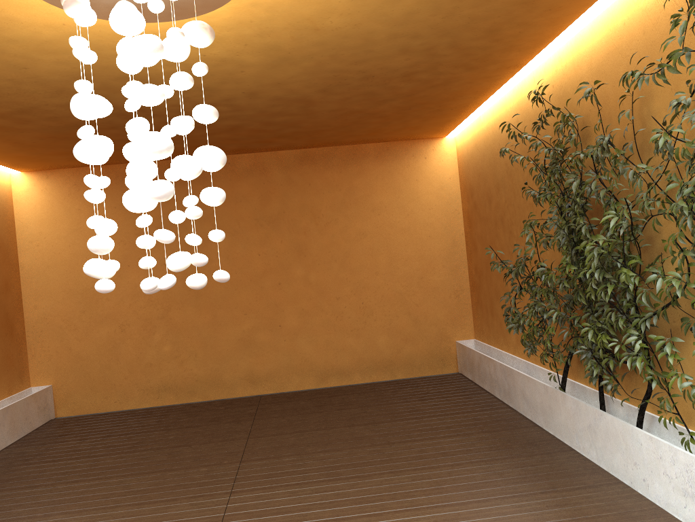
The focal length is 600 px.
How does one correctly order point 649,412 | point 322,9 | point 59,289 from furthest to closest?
point 59,289 > point 649,412 > point 322,9

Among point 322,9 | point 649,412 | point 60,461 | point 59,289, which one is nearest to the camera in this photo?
point 322,9

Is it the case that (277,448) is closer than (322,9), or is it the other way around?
(322,9)

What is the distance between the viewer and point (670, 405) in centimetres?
327

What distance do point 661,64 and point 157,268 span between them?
19.9 feet

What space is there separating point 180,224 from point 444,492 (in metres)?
4.87

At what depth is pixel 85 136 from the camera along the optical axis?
2643 millimetres

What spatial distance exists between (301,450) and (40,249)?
4.40 m

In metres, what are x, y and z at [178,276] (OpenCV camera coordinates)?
(-2.08, 0.20, 7.42)

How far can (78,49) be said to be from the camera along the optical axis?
249cm

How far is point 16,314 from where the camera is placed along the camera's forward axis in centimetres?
710

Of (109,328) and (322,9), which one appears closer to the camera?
(322,9)

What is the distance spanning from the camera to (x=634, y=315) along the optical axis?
11.0 feet

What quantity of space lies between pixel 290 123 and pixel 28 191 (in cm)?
353

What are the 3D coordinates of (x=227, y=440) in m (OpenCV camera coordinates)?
(-1.10, 1.65, 5.52)

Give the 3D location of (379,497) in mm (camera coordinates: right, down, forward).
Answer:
(208, 1519, 3876)

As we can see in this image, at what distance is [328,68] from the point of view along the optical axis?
4550 mm

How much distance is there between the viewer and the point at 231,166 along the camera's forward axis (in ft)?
24.6

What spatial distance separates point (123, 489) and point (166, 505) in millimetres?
607

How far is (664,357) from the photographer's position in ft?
11.8

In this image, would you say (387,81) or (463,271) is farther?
(463,271)

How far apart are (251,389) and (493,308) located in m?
3.11

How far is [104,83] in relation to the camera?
173 inches
